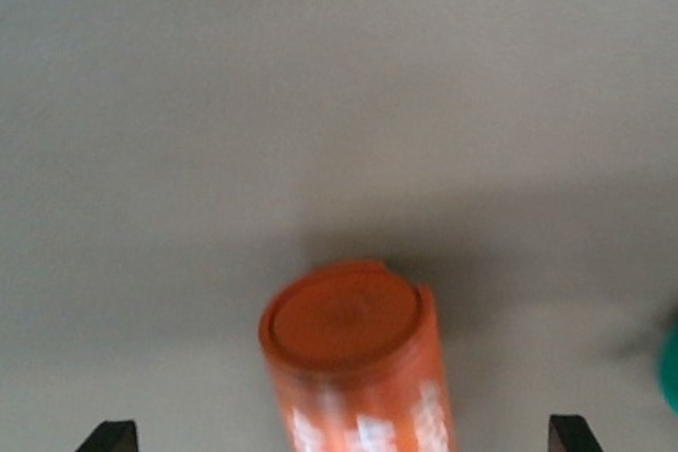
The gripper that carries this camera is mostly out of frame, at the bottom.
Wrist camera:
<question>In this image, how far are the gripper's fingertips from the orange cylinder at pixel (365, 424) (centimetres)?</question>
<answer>0.5 centimetres.</answer>
